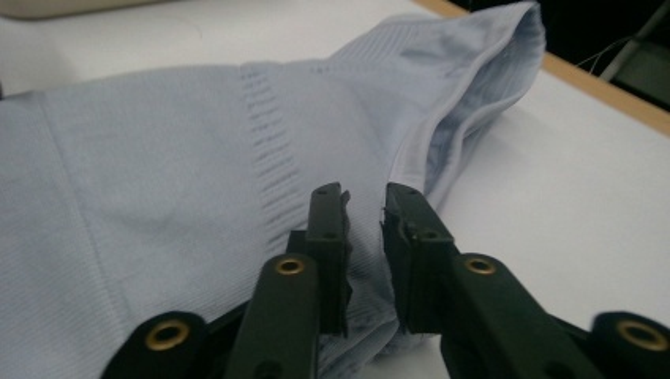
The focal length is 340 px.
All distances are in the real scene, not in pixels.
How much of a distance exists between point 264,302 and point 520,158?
215mm

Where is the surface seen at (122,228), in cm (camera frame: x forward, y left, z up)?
(9.5, 5.9, -1.1)

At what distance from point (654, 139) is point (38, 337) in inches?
14.61

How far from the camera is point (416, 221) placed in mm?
82

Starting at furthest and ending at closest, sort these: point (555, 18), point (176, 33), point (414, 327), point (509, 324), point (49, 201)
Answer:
1. point (555, 18)
2. point (176, 33)
3. point (49, 201)
4. point (414, 327)
5. point (509, 324)

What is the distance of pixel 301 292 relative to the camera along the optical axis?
61mm

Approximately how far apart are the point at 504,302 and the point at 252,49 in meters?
0.255

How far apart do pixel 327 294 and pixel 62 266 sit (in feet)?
0.235

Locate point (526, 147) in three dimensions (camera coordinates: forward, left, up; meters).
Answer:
(0.232, -0.131, 0.028)

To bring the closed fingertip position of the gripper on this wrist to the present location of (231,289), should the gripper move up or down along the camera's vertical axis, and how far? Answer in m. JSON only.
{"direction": "down", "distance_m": 0.019}

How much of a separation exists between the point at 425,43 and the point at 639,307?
17.8 centimetres

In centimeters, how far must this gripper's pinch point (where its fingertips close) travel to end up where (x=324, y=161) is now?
2.2

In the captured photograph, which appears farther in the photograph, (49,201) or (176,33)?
(176,33)

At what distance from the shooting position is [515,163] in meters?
0.218

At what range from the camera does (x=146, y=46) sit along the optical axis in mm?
243

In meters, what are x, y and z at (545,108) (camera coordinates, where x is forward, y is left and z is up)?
(0.269, -0.167, 0.064)

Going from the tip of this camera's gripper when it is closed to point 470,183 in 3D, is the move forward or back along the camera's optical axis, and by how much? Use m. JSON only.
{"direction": "forward", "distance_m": 0.088}

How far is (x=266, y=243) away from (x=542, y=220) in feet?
0.541

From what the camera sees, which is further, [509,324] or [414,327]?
[414,327]

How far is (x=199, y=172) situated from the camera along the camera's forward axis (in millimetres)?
109

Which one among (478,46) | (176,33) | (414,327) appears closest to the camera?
(414,327)

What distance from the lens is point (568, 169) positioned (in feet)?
0.729

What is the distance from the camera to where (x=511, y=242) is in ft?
0.579

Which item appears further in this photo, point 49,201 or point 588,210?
point 588,210

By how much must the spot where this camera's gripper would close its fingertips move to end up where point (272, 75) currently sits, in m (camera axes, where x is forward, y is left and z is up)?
(0.043, 0.037, 0.059)

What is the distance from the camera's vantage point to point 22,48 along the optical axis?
22.2cm

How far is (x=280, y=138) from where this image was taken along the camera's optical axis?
0.413ft
